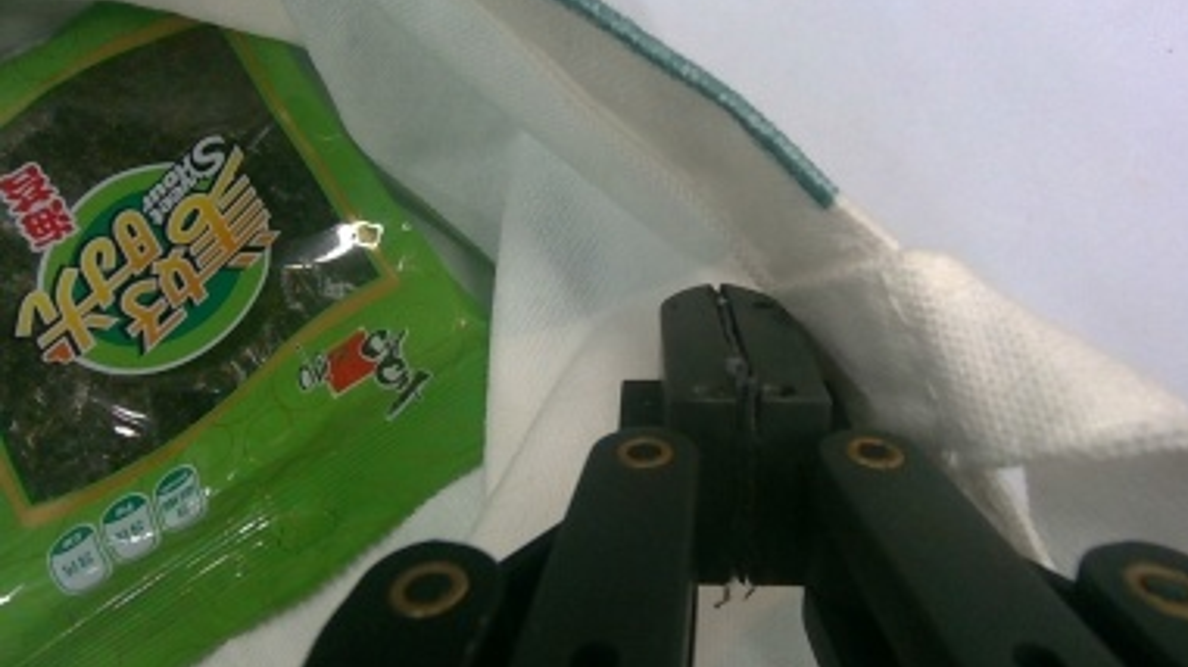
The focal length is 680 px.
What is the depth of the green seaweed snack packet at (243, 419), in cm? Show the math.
Physical size ≈ 13.8 cm
Endpoints: (243, 35), (243, 628)
Apparent size = 628 − 35 = 593 px
Depth = focal length × physical size / apparent size = 680 × 13.8 / 593 = 15.8 cm
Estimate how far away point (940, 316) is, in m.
0.080
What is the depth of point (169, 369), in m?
0.143
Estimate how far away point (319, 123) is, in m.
0.161
